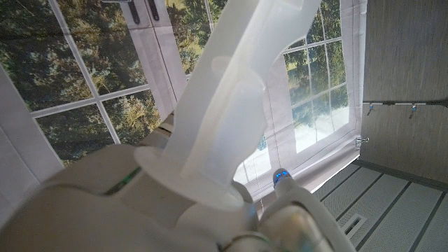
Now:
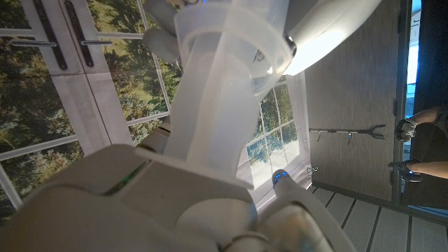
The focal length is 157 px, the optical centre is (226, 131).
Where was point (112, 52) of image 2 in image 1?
[172, 5]
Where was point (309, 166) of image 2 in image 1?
[358, 136]
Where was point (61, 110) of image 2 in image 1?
[137, 61]
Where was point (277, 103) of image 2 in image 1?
[328, 62]
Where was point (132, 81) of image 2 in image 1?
[189, 35]
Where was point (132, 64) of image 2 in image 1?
[189, 17]
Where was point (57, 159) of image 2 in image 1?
[136, 104]
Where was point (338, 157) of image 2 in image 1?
[393, 133]
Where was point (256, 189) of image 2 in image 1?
[298, 153]
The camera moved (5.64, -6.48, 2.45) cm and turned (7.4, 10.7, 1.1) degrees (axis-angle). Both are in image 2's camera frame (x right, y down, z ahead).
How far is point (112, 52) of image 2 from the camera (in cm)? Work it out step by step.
Same point in image 1: (172, 5)
Lens distortion: small, but non-square pixels can throw off triangulation
Depth ≈ 37.6 cm
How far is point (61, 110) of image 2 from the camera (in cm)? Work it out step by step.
Same point in image 1: (137, 61)
Lens distortion: small, but non-square pixels can throw off triangulation
Depth ≈ 33.0 cm
